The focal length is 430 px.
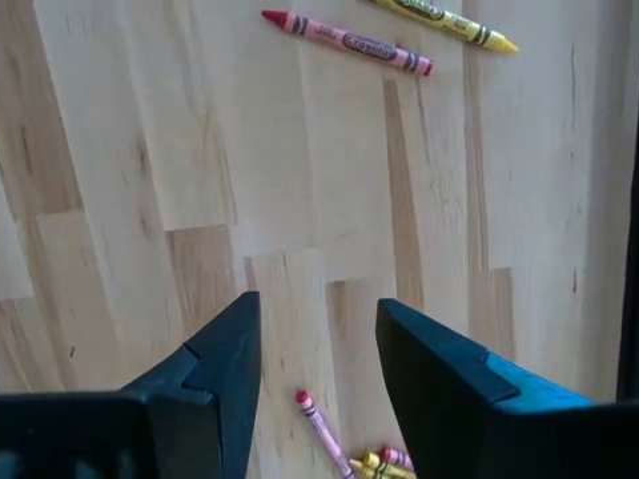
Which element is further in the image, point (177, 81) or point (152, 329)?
point (152, 329)

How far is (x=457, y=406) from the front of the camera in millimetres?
69

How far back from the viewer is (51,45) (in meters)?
0.220

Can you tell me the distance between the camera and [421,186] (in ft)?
0.837

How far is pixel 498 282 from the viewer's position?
0.274 metres

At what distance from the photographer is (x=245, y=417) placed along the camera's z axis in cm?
8.3

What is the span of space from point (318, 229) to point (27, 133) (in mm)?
174

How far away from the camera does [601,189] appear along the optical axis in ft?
0.862

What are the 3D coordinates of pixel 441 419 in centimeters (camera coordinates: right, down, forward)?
(2.0, 3.1, 7.5)

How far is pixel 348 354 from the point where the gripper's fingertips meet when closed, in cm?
18.0

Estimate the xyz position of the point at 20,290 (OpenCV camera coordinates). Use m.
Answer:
(-0.185, 0.032, 0.253)

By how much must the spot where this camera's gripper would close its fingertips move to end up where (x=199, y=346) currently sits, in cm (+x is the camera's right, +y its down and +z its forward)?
(-2.4, 0.0, -3.5)

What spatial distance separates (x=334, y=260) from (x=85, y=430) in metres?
0.230

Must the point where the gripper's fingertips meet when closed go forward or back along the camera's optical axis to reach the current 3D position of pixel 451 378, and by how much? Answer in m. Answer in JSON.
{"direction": "back", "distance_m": 0.039}

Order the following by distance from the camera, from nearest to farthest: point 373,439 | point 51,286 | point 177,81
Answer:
point 177,81
point 51,286
point 373,439

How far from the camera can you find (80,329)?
263mm

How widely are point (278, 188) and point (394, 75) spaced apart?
0.088 metres

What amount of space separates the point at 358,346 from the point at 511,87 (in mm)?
175

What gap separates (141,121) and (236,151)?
0.055 meters

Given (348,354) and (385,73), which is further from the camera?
(348,354)

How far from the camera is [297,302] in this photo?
0.269 metres

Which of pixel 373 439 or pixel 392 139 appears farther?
pixel 373 439

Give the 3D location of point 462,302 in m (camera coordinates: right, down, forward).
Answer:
(0.088, 0.039, 0.276)

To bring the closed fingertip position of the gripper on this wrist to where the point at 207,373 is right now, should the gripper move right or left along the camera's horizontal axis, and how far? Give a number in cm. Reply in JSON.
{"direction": "left", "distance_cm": 2.0}

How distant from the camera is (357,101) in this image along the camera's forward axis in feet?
0.788

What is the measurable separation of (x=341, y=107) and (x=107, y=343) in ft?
0.673

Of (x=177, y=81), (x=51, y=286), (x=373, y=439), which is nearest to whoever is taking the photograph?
(x=177, y=81)
